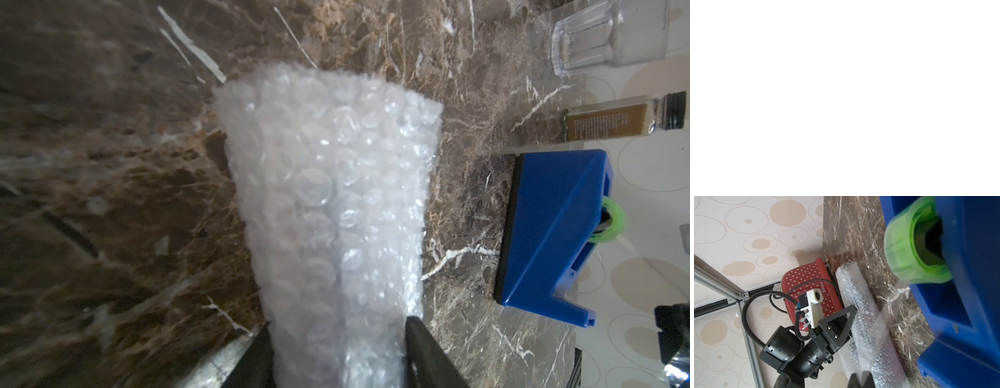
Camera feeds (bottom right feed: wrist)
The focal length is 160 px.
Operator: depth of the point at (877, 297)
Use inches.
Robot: 12.6 in
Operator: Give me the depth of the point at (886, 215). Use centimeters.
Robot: 10.0 cm
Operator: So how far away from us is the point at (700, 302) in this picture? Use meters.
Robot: 0.790 m
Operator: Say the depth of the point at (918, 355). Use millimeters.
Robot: 241 mm
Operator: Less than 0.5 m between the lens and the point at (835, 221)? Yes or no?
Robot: yes
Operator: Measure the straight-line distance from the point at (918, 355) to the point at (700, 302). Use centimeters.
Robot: 93.6 cm
